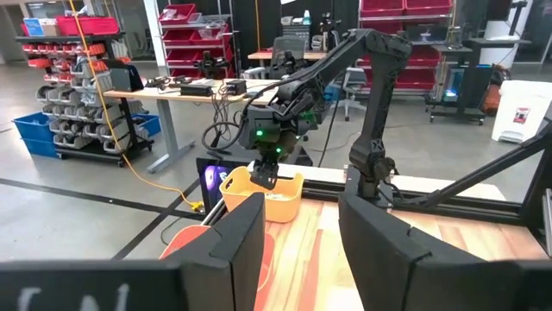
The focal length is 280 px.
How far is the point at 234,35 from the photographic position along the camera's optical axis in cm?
454.1

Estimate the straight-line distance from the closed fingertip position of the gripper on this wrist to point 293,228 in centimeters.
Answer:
58.5

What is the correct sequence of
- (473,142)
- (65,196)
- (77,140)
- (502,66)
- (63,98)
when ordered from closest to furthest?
(65,196) → (63,98) → (77,140) → (473,142) → (502,66)

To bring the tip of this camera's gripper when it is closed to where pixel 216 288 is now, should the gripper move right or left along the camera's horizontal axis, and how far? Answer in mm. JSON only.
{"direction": "left", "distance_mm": 21}

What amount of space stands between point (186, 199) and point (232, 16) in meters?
3.475

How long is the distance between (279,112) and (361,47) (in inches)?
8.47

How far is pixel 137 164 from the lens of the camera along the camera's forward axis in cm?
284.8

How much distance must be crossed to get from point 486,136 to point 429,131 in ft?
1.983

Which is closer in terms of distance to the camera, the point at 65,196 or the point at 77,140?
the point at 65,196

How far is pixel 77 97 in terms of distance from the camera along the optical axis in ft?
8.561

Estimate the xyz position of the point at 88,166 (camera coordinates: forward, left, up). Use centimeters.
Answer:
(284.0, 194.8, -8.5)

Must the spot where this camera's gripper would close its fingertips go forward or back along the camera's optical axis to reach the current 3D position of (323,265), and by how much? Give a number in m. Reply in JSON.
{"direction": "forward", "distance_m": 0.461}

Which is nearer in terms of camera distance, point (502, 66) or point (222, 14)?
point (502, 66)

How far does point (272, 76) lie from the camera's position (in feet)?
8.491

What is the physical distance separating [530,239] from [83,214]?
2.567 meters

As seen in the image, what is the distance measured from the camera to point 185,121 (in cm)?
385.7

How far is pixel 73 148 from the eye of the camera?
2.902 m

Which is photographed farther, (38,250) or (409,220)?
(38,250)

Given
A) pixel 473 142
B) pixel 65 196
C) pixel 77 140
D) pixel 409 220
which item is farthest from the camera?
pixel 473 142

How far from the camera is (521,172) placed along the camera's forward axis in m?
2.368

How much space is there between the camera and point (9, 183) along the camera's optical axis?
101.64 inches

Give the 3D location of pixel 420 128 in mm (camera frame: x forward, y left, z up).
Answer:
(3447, -1764, 368)

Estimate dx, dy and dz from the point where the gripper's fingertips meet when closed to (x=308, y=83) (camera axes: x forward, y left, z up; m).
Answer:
(0.403, -0.045, 0.156)

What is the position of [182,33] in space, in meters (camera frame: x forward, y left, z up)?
(4.683, 1.617, 2.102)

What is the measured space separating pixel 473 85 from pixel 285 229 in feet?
12.937

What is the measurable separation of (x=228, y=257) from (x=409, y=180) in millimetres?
883

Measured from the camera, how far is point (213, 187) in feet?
5.020
